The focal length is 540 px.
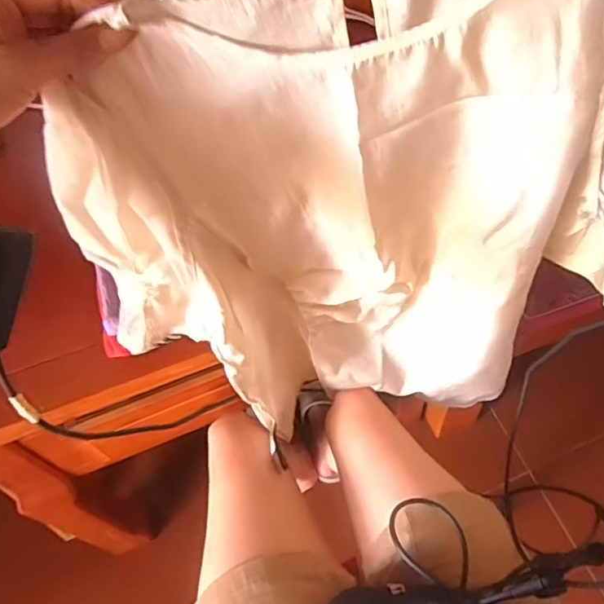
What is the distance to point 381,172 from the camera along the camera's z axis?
0.413 m

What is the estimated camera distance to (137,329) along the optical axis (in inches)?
23.09

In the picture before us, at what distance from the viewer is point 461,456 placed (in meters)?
1.131

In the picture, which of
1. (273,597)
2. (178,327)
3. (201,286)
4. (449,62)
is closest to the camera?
(449,62)

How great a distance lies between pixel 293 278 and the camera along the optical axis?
1.808ft

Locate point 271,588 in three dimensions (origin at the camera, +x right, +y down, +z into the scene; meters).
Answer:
(-0.026, 0.278, 0.549)

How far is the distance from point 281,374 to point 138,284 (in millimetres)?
216

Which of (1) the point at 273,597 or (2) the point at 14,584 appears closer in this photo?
(1) the point at 273,597

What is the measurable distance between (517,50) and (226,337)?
0.326 meters

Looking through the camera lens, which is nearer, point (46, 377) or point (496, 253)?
point (496, 253)

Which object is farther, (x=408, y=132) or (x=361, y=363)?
(x=361, y=363)

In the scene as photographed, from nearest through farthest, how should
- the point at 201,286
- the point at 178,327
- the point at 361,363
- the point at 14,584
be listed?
the point at 201,286 < the point at 178,327 < the point at 361,363 < the point at 14,584

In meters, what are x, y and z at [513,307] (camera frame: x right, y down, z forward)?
(0.214, 0.005, 0.524)

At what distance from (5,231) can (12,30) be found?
0.357ft

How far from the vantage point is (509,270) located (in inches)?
18.66

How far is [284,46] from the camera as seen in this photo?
1.099ft

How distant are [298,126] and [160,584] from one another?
106.4 cm

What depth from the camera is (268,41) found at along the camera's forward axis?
13.01 inches

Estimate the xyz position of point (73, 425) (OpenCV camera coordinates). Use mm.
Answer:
(-267, 146, 701)

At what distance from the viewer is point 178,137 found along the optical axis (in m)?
0.370

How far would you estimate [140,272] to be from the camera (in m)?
0.504

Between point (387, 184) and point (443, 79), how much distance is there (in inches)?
4.07

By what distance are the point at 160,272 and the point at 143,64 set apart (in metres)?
0.213
